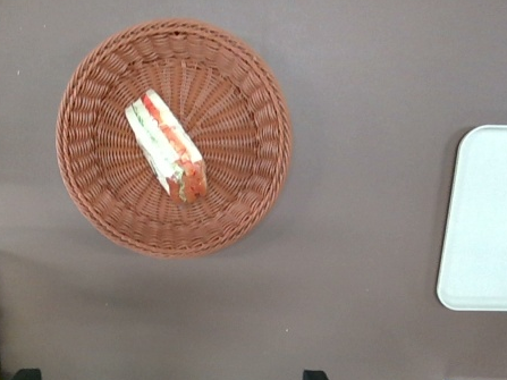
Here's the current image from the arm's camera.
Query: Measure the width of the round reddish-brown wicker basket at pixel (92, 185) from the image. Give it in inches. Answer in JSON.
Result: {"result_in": 11.5}
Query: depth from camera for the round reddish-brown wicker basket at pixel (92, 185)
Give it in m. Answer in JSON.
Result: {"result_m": 0.585}
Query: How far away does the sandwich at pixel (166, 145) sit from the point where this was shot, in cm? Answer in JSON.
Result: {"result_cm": 50.0}
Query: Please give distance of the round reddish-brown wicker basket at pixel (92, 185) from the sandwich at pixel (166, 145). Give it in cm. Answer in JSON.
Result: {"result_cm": 14.1}
